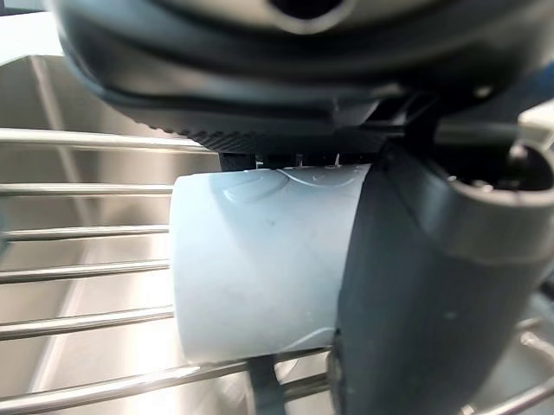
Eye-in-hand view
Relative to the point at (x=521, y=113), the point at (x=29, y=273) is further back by 0.094 m.
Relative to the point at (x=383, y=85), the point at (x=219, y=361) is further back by 0.037 m.
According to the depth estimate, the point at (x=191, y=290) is 0.072 m from the camera.
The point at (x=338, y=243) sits 0.075 m from the camera.
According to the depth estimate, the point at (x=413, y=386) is 0.060 m from the camera.
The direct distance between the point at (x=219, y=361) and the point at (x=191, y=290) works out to 0.027 m.
